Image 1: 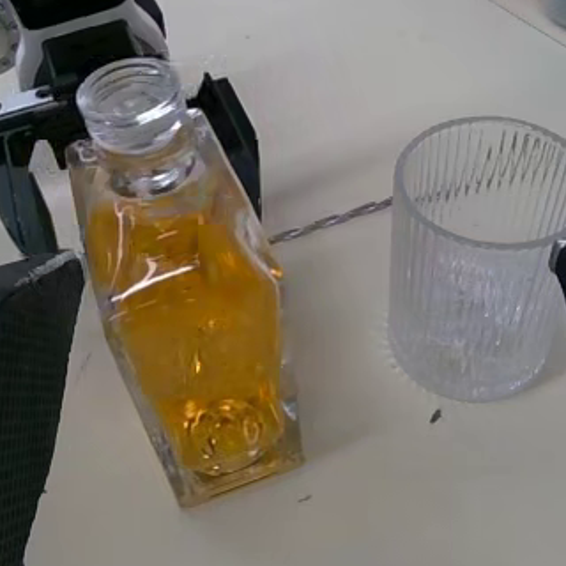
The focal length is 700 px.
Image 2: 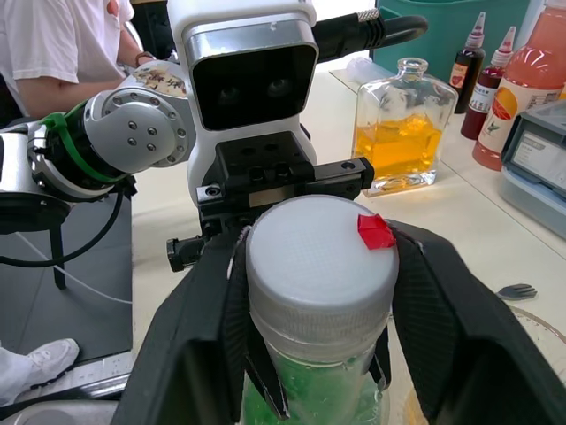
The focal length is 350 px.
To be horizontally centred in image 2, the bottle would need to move left.
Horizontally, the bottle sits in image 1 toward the left.
